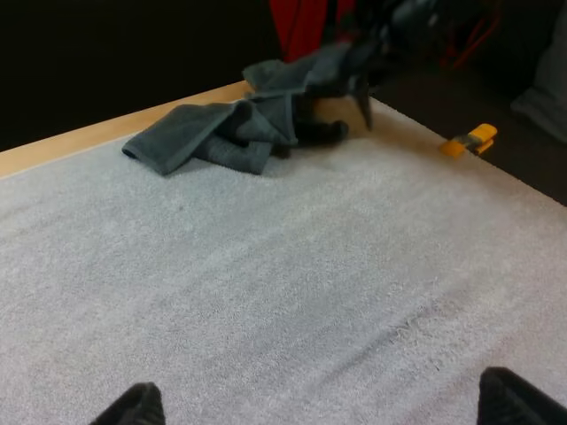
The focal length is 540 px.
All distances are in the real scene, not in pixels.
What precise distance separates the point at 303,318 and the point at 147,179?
23.9 centimetres

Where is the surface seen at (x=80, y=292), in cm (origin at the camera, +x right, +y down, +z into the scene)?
(-18.8, 6.2, 47.9)

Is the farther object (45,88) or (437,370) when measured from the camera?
(45,88)

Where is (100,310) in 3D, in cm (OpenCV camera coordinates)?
(-16.7, 7.6, 47.0)

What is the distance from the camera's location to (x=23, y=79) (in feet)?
2.420

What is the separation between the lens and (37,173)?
0.573 meters

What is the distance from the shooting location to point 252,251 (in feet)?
1.753

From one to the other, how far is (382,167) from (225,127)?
200 mm

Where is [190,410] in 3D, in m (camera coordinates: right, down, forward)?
(-0.079, 0.146, 0.419)

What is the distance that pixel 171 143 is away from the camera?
64.9 cm

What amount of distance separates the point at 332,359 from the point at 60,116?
550mm

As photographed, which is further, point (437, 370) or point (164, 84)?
point (164, 84)

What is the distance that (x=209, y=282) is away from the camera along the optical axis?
503 millimetres

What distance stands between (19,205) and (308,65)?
361mm

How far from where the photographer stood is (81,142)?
64.8cm

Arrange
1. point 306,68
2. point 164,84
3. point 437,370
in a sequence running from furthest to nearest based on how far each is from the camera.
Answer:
point 164,84 → point 306,68 → point 437,370

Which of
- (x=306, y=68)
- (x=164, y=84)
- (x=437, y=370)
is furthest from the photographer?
(x=164, y=84)

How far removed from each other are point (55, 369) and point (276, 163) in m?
0.335

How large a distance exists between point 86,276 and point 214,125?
249 millimetres

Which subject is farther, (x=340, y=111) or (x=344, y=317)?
(x=340, y=111)

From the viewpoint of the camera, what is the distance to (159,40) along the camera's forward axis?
85.0 centimetres

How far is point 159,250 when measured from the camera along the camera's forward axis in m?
0.522

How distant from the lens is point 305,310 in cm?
49.3
